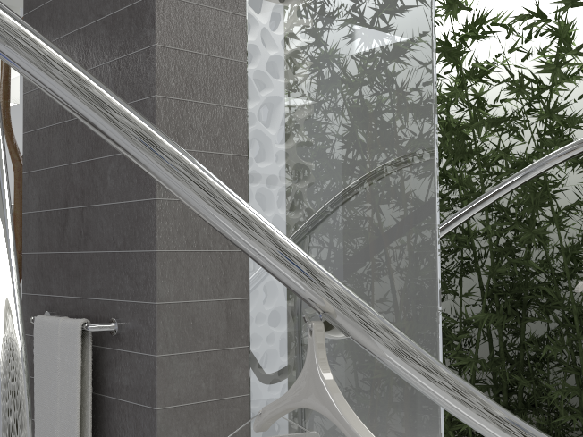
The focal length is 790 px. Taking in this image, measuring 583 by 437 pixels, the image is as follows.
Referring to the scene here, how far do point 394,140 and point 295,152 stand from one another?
47cm

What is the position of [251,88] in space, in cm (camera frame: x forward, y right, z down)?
(225, -11, -37)

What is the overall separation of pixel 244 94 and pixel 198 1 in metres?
0.28

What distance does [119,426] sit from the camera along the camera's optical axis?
212cm

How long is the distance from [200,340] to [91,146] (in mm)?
655

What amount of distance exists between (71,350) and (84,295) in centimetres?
19

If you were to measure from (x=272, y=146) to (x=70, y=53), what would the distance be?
684 millimetres

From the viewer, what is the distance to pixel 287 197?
2.33 m

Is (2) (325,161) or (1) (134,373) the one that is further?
(2) (325,161)

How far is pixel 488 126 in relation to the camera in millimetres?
4752

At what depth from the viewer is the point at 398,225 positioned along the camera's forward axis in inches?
105

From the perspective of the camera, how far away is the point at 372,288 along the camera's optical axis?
8.45 ft

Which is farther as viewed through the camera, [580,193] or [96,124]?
[580,193]

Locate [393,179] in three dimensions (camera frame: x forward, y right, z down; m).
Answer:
(2.67, 0.34, -0.13)

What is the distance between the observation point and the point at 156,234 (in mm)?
2009

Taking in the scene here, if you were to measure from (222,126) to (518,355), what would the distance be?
150 inches

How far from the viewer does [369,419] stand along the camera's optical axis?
254 cm

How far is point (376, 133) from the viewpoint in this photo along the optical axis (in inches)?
103

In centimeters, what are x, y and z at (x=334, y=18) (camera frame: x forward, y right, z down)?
(251, 14, -63)

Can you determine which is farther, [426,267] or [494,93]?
[494,93]

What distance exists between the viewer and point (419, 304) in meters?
2.74

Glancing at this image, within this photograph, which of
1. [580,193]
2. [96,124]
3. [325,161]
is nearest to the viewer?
[96,124]

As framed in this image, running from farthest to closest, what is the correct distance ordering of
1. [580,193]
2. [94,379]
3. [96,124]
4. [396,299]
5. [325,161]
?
[580,193], [396,299], [325,161], [94,379], [96,124]
